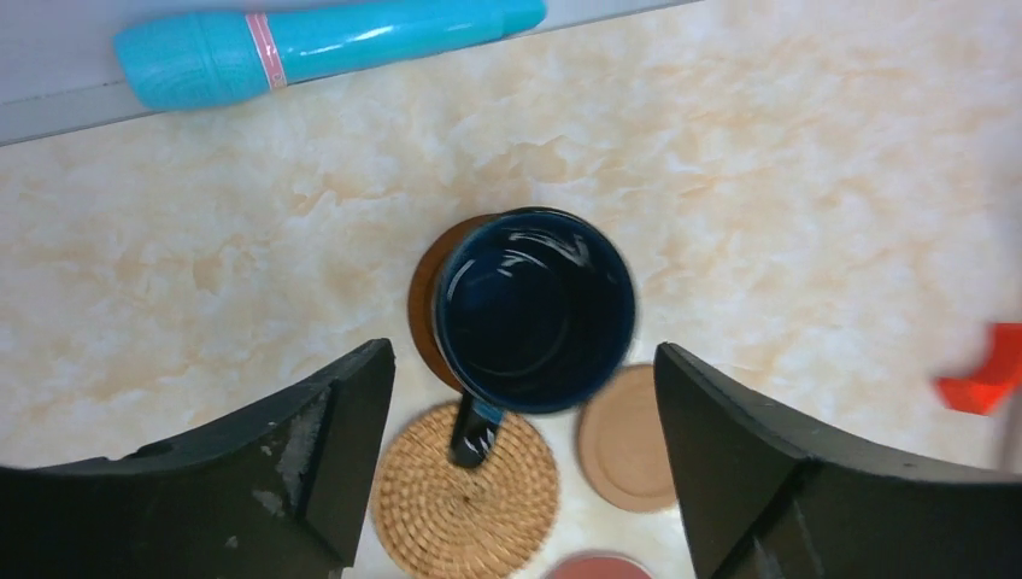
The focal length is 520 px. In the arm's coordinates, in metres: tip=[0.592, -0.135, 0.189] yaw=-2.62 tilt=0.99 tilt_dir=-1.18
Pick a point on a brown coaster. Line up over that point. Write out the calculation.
Brown coaster: at (463, 521)
Where the gripper would land: (468, 352)
Offset right in the picture ≈ 0.000 m
Offset up in the picture ≈ -0.097 m
Picture right, in the arm's axes = (cos(yaw), sin(yaw)) = (cos(-2.62), sin(-2.62)) = (-0.867, -0.498)
Picture up, in the arm's axes = (-sin(yaw), cos(yaw)) = (0.498, -0.867)
Move = offset right × picture right + offset up × picture up = 0.000 × (-0.867, -0.498) + (-0.097) × (0.498, -0.867) = (-0.048, 0.084) m
Goal = tip + move = (0.592, -0.135) + (-0.048, 0.084) = (0.544, -0.051) m
Distance to move = √((-0.048)² + 0.084²) = 0.097 m
Lined up before the move (within 0.02 m)? 0.097 ≥ 0.02, so no
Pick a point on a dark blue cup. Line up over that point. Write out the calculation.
Dark blue cup: at (534, 298)
Where the gripper would land: (468, 352)
Offset right in the picture ≈ 0.037 m
Offset up in the picture ≈ 0.031 m
Picture right, in the arm's axes = (cos(yaw), sin(yaw)) = (cos(-2.62), sin(-2.62)) = (-0.867, -0.498)
Picture up, in the arm's axes = (-sin(yaw), cos(yaw)) = (0.498, -0.867)
Move = offset right × picture right + offset up × picture up = 0.037 × (-0.867, -0.498) + 0.031 × (0.498, -0.867) = (-0.017, -0.045) m
Goal = tip + move = (0.592, -0.135) + (-0.017, -0.045) = (0.575, -0.180) m
Distance to move = √((-0.017)² + (-0.045)²) = 0.048 m
Lined up before the move (within 0.02 m)? 0.048 ≥ 0.02, so no
